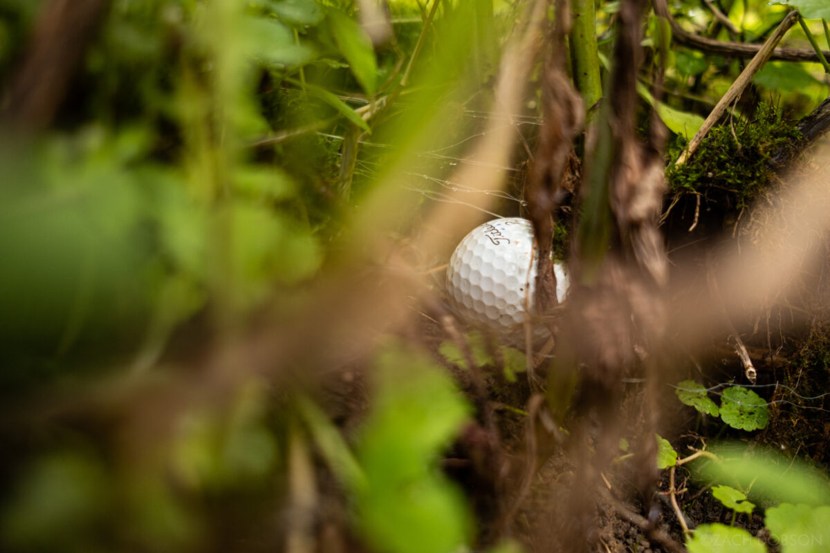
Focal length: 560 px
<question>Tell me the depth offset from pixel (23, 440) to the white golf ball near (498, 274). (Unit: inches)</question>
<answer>About 4 inches</answer>
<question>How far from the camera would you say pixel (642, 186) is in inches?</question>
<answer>About 5 inches</answer>
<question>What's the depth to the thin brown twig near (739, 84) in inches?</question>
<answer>About 8 inches</answer>
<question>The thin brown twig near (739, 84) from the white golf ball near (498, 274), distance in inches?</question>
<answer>About 4 inches</answer>
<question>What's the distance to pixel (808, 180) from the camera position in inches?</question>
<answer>About 8 inches</answer>
